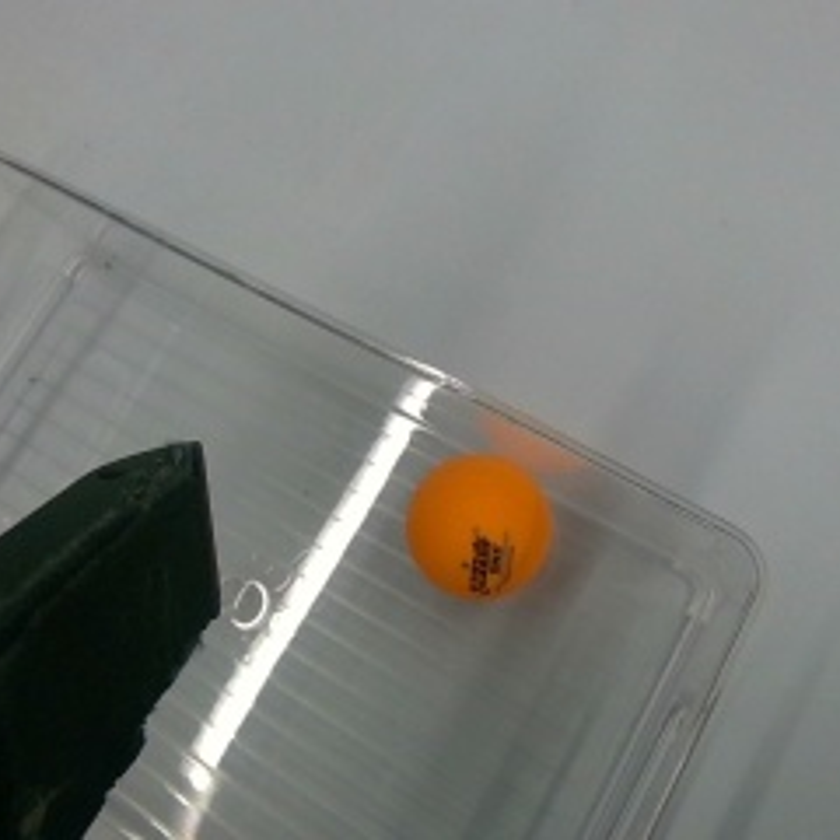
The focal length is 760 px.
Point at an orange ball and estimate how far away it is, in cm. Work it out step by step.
Location: (477, 519)
Opposite edges: (407, 526), (551, 526)
Size in the image = 551 − 407 = 144 px
Actual size ≈ 3.8 cm
Depth = focal length × actual size / size in the image = 760 × 3.8 / 144 = 20.1 cm
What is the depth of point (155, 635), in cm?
7.5
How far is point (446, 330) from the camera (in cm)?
26.1
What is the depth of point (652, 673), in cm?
22.5
